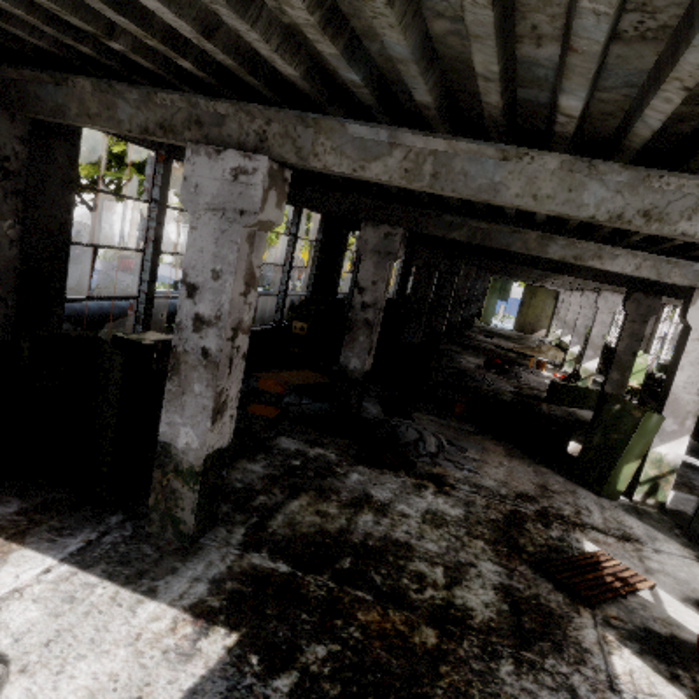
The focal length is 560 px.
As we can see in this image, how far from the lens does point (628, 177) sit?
4.26 meters

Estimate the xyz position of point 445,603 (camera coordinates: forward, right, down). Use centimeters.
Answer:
(568, 101, 266)

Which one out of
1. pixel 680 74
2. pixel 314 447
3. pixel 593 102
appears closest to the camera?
pixel 680 74

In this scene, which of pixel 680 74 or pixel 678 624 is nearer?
pixel 680 74

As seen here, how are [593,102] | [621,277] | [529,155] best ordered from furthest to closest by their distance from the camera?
[621,277] → [529,155] → [593,102]

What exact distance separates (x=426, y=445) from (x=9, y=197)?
7.35 metres

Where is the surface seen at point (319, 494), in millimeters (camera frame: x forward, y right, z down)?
(7643, -402, 2027)

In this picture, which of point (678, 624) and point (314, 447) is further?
point (314, 447)

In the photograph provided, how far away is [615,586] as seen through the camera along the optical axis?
659cm

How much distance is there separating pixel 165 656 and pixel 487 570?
12.7ft

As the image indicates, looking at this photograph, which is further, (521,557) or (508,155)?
(521,557)

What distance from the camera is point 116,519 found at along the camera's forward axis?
6.01 m

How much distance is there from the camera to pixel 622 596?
6506 millimetres

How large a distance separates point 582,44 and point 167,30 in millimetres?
3148

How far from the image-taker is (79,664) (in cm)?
399

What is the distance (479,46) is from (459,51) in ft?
2.09

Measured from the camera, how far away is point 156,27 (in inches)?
171

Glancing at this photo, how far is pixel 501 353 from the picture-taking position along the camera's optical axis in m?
28.7

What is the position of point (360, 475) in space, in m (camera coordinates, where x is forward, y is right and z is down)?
(8.62, 0.17, 1.99)

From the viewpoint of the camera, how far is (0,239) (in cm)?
640

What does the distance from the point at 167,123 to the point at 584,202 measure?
382 centimetres

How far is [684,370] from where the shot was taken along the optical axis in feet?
31.5

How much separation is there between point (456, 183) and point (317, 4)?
190cm
